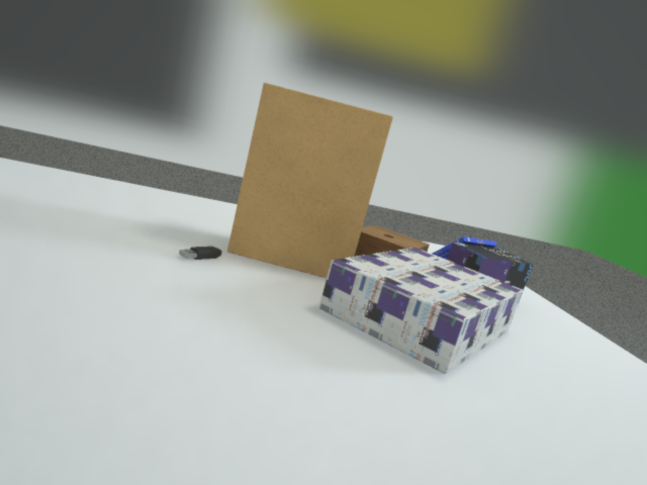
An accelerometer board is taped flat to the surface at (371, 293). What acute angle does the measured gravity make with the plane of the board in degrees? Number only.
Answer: 0
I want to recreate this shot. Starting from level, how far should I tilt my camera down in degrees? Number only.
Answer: 14
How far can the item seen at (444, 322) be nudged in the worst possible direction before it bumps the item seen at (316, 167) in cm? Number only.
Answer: 2.8
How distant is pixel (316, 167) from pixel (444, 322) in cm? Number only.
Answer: 20.6
